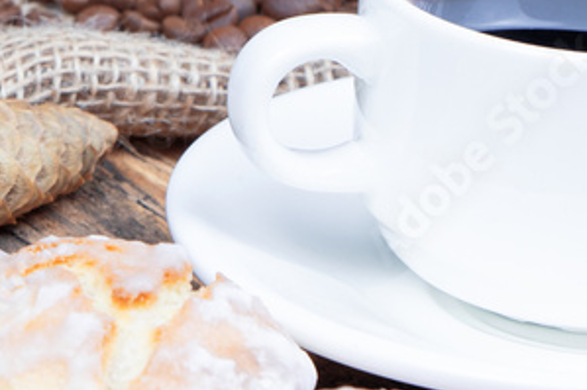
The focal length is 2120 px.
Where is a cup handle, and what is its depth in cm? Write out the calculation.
Location: (269, 73)
Opposite edges: (297, 185), (303, 16)
Apparent size = sqrt((303 - 297)^2 + (185 - 16)^2) = 169 px
Physical size: about 3.7 cm
Distance = focal length * physical size / apparent size = 2120 * 3.7 / 169 = 46.4 cm
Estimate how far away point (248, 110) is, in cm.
46.3
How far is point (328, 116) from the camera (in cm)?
53.8
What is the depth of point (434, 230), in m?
0.460
